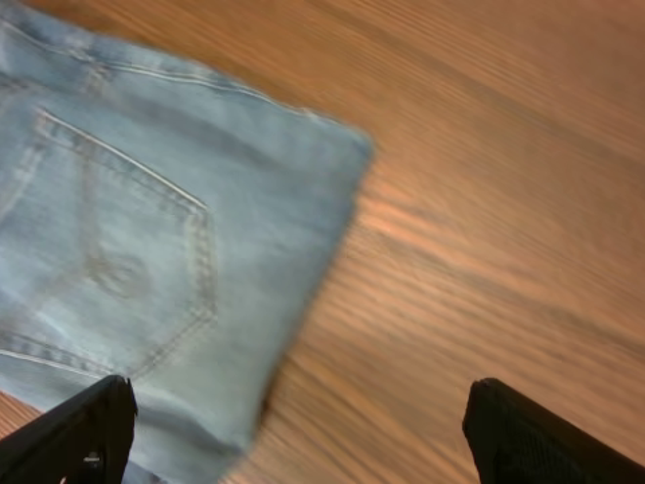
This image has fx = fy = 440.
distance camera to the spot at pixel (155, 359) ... 237 millimetres.
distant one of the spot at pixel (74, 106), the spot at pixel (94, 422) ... The spot at pixel (74, 106).
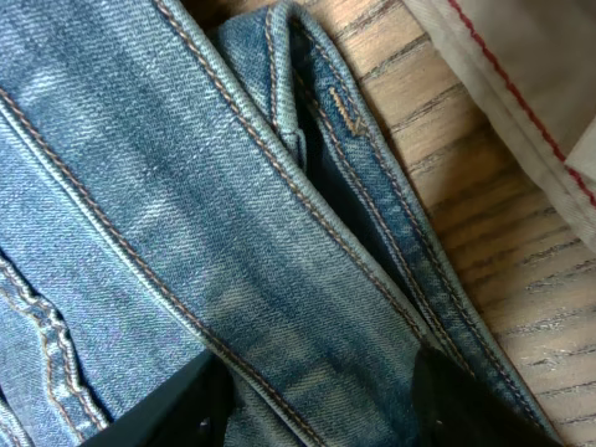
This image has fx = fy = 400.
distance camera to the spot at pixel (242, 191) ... 85 millimetres.
